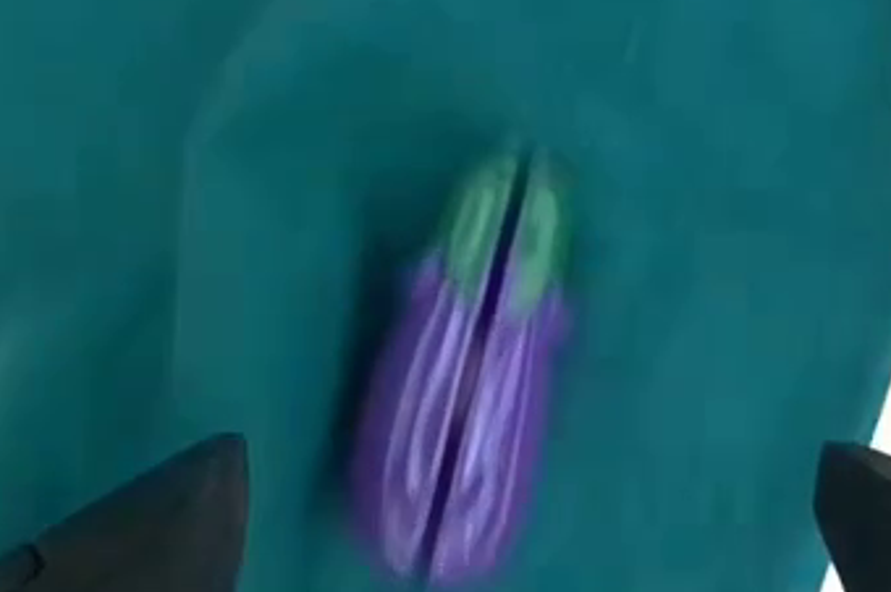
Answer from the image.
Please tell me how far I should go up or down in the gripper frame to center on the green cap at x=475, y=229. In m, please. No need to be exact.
0.02 metres up
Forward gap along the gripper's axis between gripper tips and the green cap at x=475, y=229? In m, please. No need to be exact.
~0.04 metres
